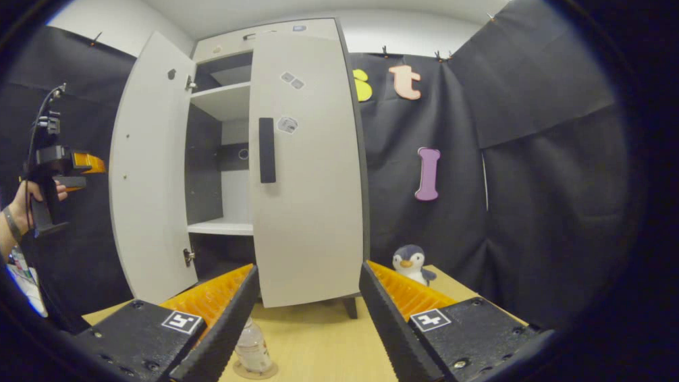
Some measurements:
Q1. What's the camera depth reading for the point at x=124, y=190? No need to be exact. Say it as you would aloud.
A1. Twenty-six centimetres.

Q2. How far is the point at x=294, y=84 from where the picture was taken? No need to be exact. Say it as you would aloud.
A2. Forty-five centimetres.

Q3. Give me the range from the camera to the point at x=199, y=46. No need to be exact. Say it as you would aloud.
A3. Forty-five centimetres.

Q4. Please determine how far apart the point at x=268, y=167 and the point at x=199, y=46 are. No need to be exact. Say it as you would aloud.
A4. Fifty-eight centimetres.

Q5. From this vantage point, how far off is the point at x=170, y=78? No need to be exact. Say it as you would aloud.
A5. Thirty-five centimetres.

